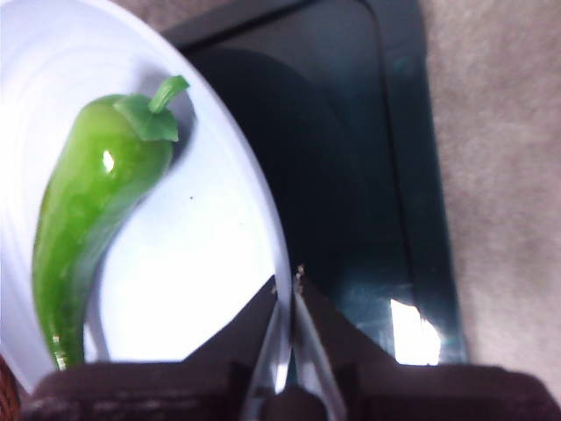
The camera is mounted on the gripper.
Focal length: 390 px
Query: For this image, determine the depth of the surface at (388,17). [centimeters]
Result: 12.2 cm.
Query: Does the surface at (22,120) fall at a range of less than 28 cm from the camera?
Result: Yes.
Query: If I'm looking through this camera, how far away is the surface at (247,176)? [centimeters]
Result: 11.1 cm.
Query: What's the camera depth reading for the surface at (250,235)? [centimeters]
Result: 14.4 cm.
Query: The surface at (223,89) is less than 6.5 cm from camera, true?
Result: No.
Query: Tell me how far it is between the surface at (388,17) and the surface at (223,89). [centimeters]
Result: 6.7 cm.
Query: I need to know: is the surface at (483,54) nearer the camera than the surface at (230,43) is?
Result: Yes.
